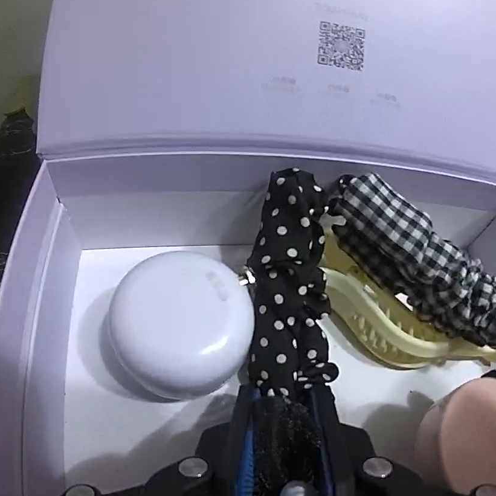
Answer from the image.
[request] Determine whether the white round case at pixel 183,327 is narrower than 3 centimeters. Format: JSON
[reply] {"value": false}
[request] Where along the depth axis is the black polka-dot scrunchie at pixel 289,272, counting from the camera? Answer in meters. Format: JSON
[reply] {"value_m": 0.125}
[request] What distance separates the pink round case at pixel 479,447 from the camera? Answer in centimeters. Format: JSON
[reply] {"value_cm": 10.0}
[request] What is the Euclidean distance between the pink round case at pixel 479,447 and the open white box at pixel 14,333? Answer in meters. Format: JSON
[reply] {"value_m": 0.146}
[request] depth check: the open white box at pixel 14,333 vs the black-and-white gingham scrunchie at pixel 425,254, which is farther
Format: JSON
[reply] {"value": "black-and-white gingham scrunchie"}
